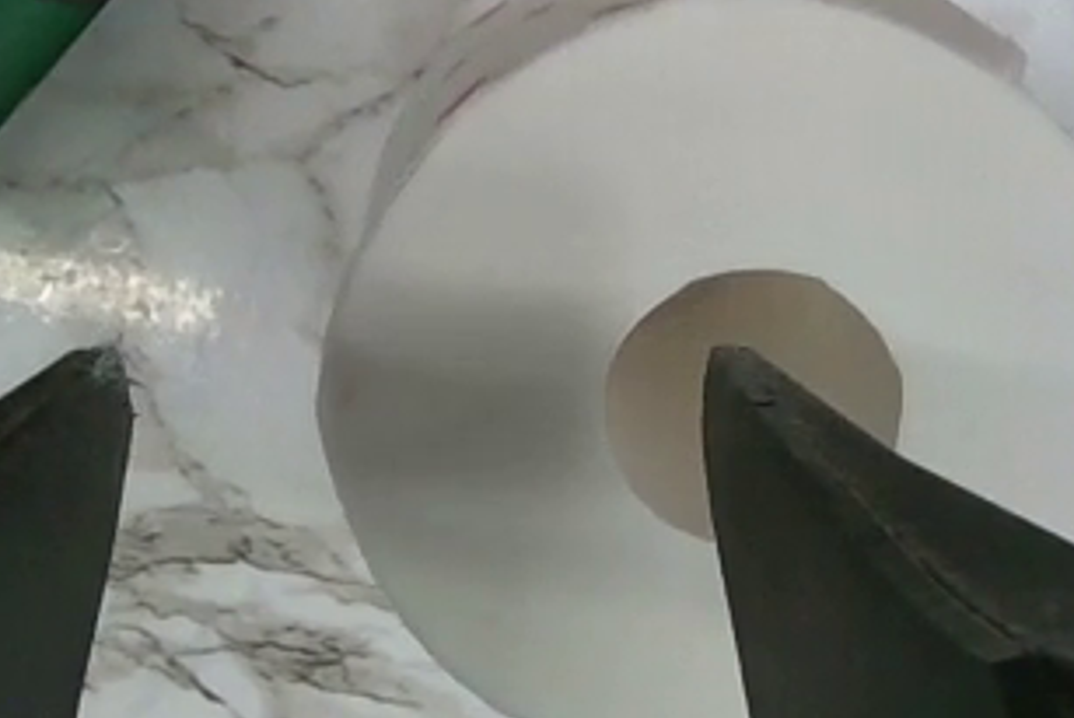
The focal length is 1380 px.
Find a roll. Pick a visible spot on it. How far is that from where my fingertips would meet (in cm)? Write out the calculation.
Where the fingertips would meet: at (408, 382), depth ≈ 14.9 cm
Roll: at (739, 138), depth ≈ 17.0 cm
Ahead = object depth − fingertip depth = 17.0 − 14.9 = 2.1 cm
Right of the fingertips ≈ 4.0 cm
Down from the fingertips ≈ -2.7 cm
Straight-line distance = √(ahead² + right² + down²) = √(2.1² + 4.0² + (-2.7)²) = 5.3 cm
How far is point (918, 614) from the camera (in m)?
0.079
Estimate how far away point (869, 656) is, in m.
0.089
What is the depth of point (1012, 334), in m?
0.176
